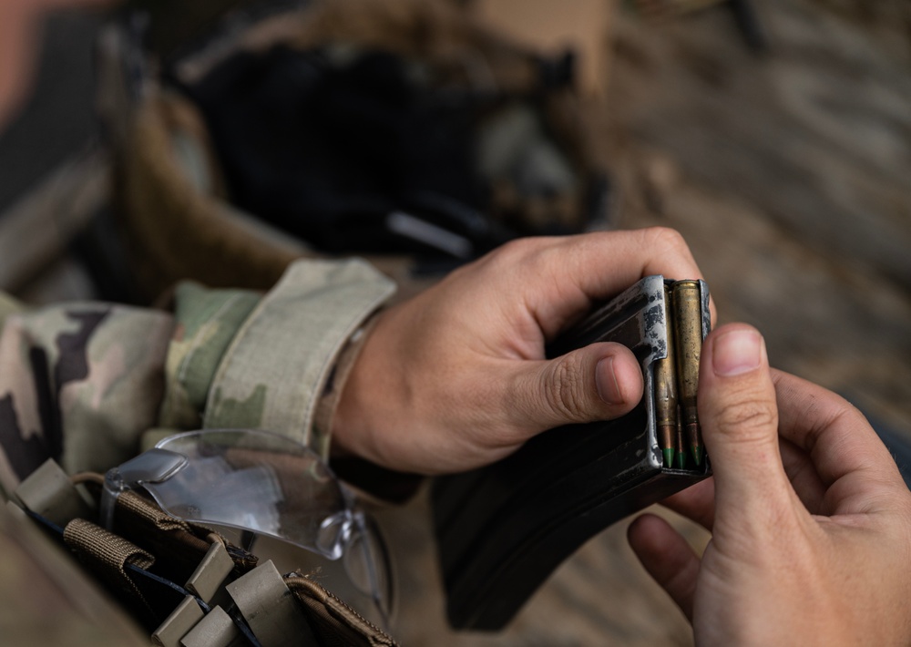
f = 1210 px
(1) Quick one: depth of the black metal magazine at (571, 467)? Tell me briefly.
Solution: Maybe 395 mm.
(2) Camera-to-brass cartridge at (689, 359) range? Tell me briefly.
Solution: Depth: 355 mm.
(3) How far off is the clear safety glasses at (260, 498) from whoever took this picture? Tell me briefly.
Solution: About 394 mm.
